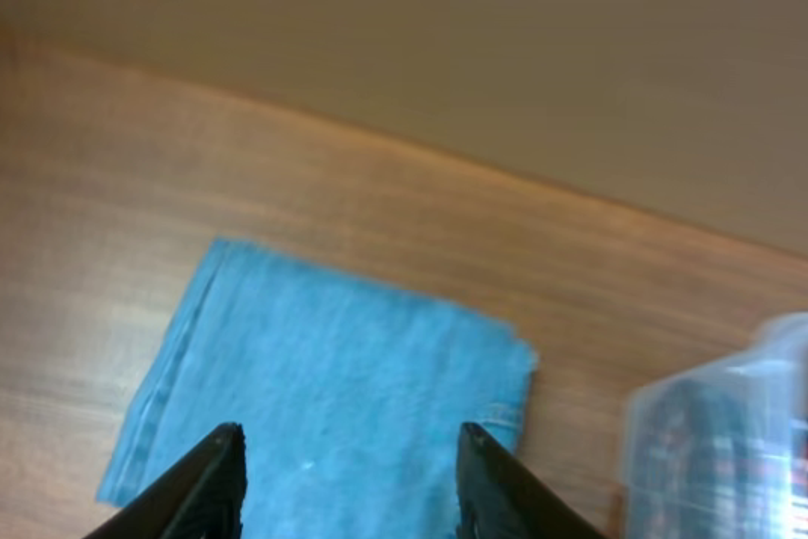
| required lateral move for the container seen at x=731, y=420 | right |
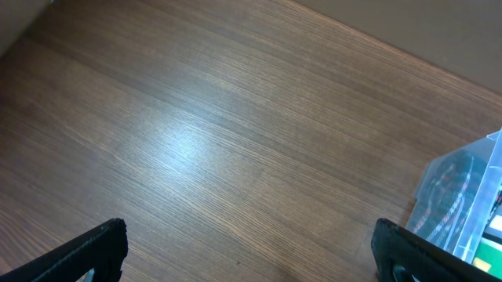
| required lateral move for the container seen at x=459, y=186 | right |
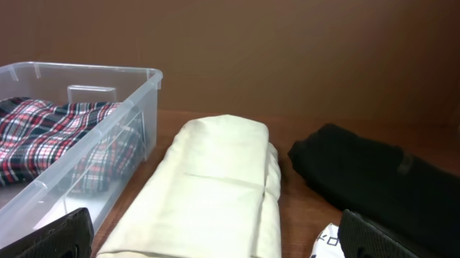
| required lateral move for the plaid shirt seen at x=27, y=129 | left |
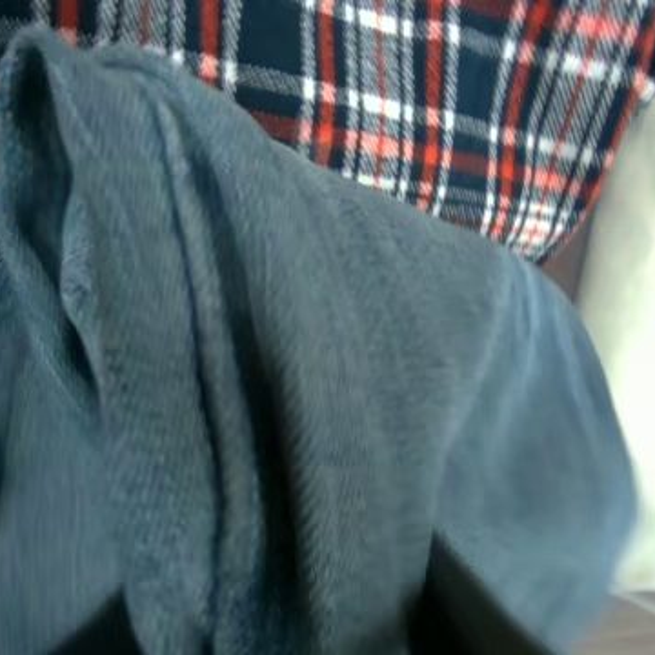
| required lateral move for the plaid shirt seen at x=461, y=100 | right |
